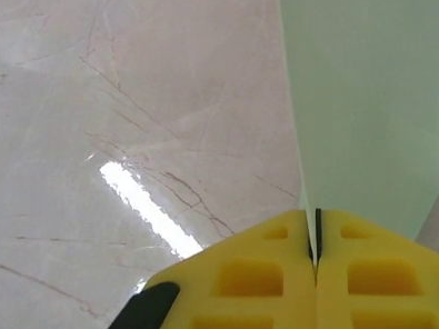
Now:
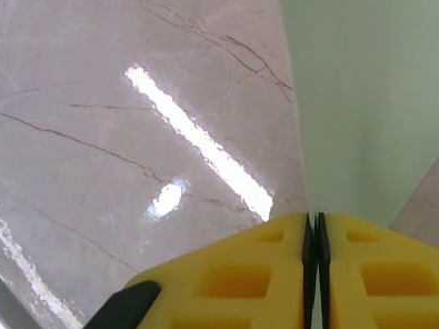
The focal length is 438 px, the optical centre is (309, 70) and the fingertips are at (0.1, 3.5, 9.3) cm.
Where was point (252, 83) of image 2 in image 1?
[188, 217]
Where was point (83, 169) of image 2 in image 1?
[21, 304]
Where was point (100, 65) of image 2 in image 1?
[49, 197]
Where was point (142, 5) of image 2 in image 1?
[92, 141]
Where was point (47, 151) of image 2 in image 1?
out of view
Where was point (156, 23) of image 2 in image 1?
[103, 159]
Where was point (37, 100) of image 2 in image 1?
out of view
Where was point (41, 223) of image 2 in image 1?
out of view
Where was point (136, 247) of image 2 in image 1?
out of view
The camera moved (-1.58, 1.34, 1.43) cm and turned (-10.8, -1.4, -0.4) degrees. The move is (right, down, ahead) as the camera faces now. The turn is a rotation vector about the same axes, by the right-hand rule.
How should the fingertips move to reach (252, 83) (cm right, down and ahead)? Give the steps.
Match in image 1: (188, 217)
Lens distortion: small
With the camera's turn undone = (188, 217) rotated by (10.8, 1.4, 0.4) degrees = (204, 128)
Parallax in x = 204 - 252 = -48 px
Pixels from centre = 204 - 309 = -105 px
Depth = (focal length * move right - pixels from centre * move ahead) / parallax = (438 * (-1.58) - (-105) * 1.43) / (-48) = (-692.04 - (-150.15)) / (-48) = -541.89 / (-48) = 11.3 cm
Right of the camera = (x - centre x) * depth / focal length = (252 - 309) * 11.3 / 438 = -1.5 cm
Down from the camera = (y - centre y) * depth / focal length = (83 - 70) * 11.3 / 438 = 0.3 cm
Offset = (right, down, depth) - fingertips = (-1.5, 0.3, 11.3) - (0.1, 3.5, 9.3) = (-1.6, -3.2, 2.0) cm
If I closed now, would that point be between the fingertips? no
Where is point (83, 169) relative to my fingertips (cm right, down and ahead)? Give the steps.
Match in image 1: (21, 304)
Lens distortion: small
With the camera's turn undone = (21, 304) rotated by (10.8, 1.4, 0.4) degrees = (56, 202)
Parallax in y = 202 - 169 = 33 px
Pixels from centre = 202 - 70 = 132 px
Depth = (focal length * move down - pixels from centre * move ahead) / parallax = (438 * 1.34 - 132 * 1.43) / 33 = (586.92 - 188.76) / 33 = 398.16 / 33 = 12.1 cm
Right of the camera = (x - centre x) * depth / focal length = (83 - 309) * 12.1 / 438 = -6.2 cm
Down from the camera = (y - centre y) * depth / focal length = (169 - 70) * 12.1 / 438 = 2.7 cm
Offset = (right, down, depth) - fingertips = (-6.2, 2.7, 12.1) - (0.1, 3.5, 9.3) = (-6.3, -0.8, 2.8) cm
If I closed now, would that point be between the fingertips? no
